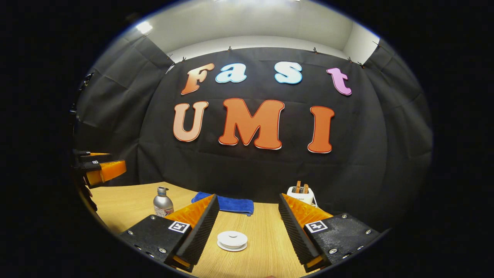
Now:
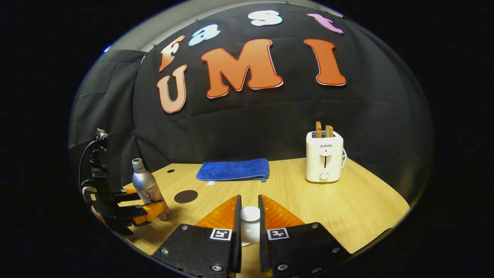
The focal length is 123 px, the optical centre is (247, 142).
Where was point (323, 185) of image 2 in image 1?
hidden
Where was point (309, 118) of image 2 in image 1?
[293, 176]
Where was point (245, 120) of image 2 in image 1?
[243, 168]
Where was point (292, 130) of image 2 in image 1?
[277, 183]
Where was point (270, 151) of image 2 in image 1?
[255, 195]
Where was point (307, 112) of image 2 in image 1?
[293, 171]
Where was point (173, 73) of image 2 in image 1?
[194, 105]
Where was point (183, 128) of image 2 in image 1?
[187, 158]
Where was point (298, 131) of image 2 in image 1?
[281, 184]
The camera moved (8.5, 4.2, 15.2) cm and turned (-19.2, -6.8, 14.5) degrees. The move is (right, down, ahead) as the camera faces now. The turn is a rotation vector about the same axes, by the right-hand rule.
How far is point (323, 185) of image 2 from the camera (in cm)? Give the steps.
Match in image 1: hidden, so can't triangulate
Depth by eye ~ 32.5 cm
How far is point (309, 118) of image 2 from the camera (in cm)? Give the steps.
Match in image 1: (293, 176)
Lens distortion: too large to triangulate
Depth by eye ~ 50.6 cm
